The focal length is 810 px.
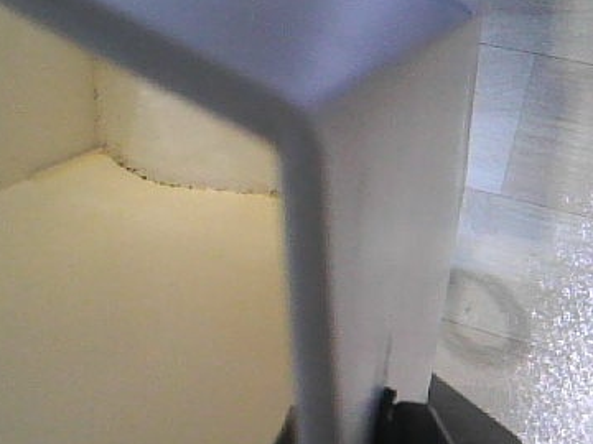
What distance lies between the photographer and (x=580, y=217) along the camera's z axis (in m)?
0.71

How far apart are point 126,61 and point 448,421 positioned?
58.4 cm

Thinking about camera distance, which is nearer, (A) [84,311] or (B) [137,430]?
(B) [137,430]

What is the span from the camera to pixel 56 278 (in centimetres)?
41.6

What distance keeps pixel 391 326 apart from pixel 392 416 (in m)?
0.04

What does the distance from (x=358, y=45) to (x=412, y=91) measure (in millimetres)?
15

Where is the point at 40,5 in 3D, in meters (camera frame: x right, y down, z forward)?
(-0.029, -0.024, 0.097)

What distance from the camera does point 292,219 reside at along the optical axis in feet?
0.28

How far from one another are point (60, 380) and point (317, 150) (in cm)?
27.3

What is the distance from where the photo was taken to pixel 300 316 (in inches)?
3.63

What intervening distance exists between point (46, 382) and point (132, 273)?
0.381 ft

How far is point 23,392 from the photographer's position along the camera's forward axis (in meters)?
0.32

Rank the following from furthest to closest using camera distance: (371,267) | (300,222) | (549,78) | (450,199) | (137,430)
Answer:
(549,78) > (137,430) > (450,199) > (371,267) > (300,222)

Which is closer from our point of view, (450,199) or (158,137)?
(450,199)

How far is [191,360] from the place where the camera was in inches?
13.96

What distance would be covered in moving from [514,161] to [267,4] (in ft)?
2.10

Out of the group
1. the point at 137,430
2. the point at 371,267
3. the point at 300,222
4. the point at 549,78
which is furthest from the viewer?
the point at 549,78

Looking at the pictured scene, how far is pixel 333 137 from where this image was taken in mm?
87

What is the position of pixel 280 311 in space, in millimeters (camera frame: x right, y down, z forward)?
(-8, 46, 415)

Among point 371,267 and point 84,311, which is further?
point 84,311

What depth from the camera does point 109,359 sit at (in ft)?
1.14

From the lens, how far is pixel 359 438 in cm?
10.6

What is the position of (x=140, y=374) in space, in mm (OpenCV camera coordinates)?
(-64, 63, 341)
